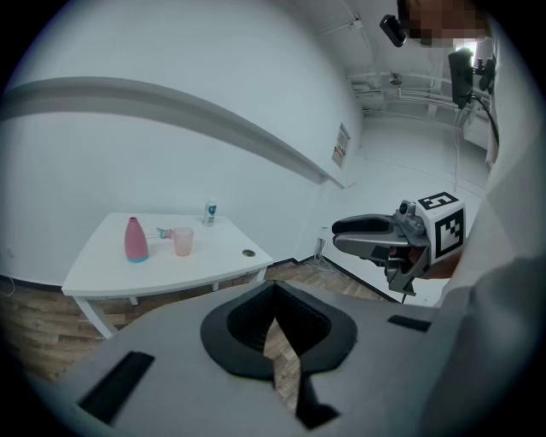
How far off is the spot at pixel (170, 237) from whoever took this picture? No need to be exact. Write numbers in words.
Fifty centimetres.
Is it more than 400 centimetres from the camera to the spot at pixel (305, 230)? Answer yes or no.
No.
Tell me the distance between the camera and the spot at pixel (279, 189). No need to be exact. Write numbers in words.
One hundred thirty-two centimetres.
What's the camera depth reading for the spot at pixel (185, 294)? No need to be exact. Write numbers in words.
Ninety-seven centimetres.
please estimate depth for the spot at pixel (363, 253)
No need to be exact. Write numbers in words.
Sixteen centimetres.
What's the camera depth reading for the spot at pixel (297, 294)? No need to be exact. Write numbers in words.
Eight centimetres.
Distance of the spot at pixel (307, 176) from the lens? No need to be exact. Write numbers in words.
One hundred fifty-five centimetres.
